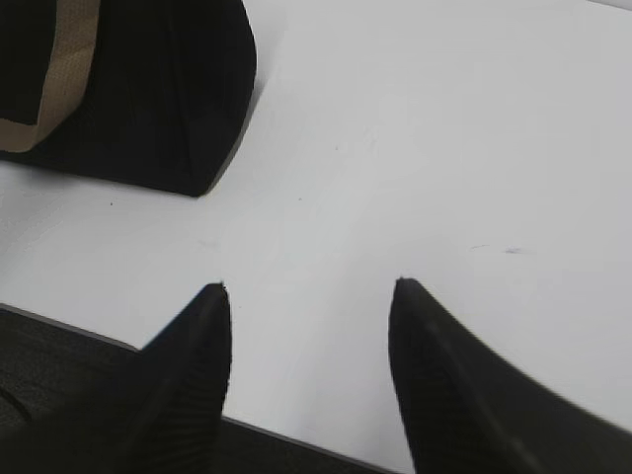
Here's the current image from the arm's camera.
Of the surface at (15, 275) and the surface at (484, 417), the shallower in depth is the surface at (484, 417).
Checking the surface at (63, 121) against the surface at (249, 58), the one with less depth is the surface at (63, 121).
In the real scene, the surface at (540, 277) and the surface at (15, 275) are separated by 38 centimeters, point to point.
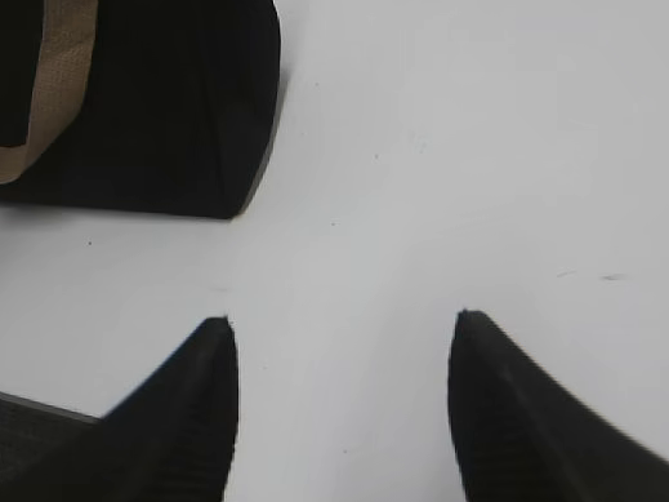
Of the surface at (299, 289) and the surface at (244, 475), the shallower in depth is the surface at (244, 475).
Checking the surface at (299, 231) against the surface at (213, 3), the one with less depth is the surface at (213, 3).
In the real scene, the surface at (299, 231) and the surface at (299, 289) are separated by 4 centimeters, point to point.
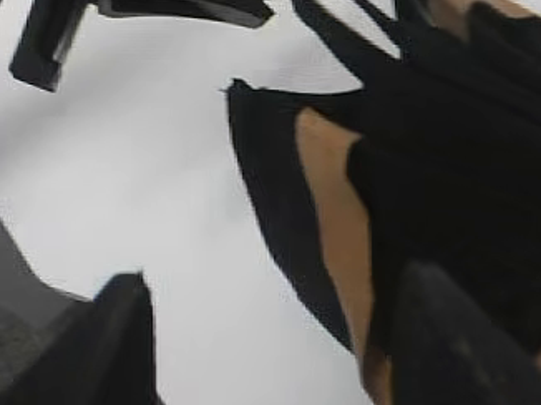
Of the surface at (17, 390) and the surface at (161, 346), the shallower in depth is the surface at (17, 390).
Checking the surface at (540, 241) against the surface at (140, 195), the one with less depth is the surface at (540, 241).
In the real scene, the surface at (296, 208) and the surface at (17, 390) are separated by 28 centimeters, point to point.
